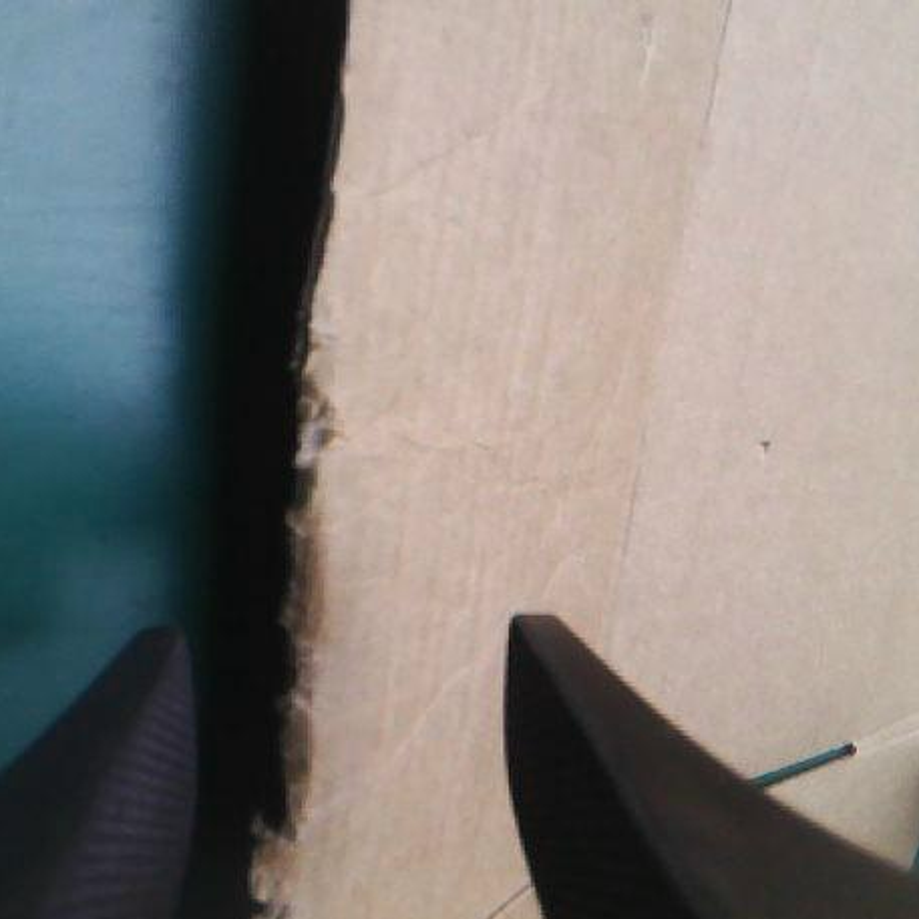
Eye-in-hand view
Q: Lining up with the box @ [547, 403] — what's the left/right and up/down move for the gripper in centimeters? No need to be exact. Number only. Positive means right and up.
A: [4, 2]
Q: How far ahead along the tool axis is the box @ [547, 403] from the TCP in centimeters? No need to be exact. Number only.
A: 6
